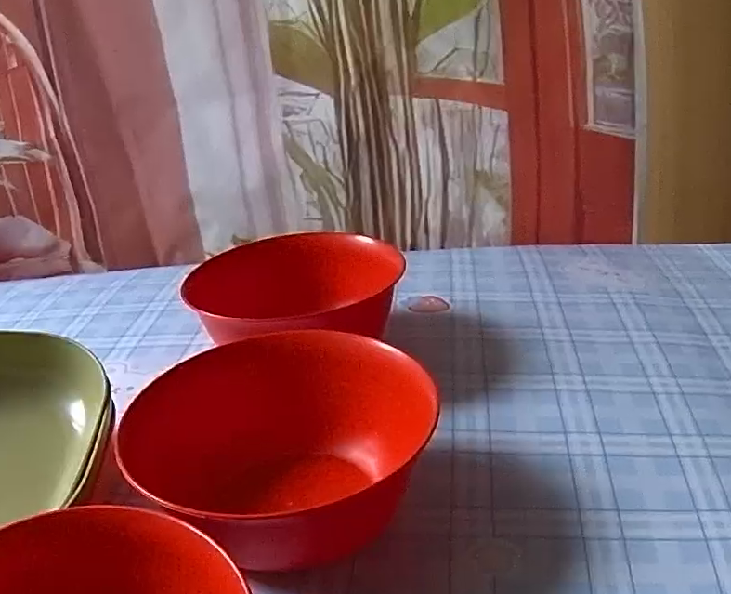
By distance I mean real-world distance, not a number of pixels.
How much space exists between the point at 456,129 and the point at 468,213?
0.242 ft

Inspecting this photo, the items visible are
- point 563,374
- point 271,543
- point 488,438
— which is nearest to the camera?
point 271,543

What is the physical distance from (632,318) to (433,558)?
233 millimetres

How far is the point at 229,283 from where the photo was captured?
405 mm

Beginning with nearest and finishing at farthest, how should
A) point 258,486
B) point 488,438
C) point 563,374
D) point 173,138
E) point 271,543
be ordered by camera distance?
point 271,543 → point 258,486 → point 488,438 → point 563,374 → point 173,138

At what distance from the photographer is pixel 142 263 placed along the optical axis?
689 mm

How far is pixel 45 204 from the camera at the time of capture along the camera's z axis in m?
0.667

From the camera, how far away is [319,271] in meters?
0.422

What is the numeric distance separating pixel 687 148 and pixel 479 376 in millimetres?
331

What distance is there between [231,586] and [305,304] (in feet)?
0.882

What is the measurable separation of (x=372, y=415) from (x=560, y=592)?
10.7 centimetres

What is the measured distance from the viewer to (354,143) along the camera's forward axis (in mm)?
598

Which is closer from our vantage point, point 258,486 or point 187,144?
point 258,486

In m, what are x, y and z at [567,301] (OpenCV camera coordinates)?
(0.131, -0.001, 0.439)

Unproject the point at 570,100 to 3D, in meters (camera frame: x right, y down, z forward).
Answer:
(0.171, -0.165, 0.540)

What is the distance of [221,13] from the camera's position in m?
0.563

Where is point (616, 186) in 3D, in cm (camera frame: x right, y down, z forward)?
(21.1, -10.0, 55.4)

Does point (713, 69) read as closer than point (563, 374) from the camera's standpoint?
No

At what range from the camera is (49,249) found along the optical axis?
2.264 feet

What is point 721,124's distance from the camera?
0.531 m

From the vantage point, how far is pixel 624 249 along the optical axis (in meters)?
0.532

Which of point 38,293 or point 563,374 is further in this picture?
point 38,293

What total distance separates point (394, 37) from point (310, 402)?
36.3 cm
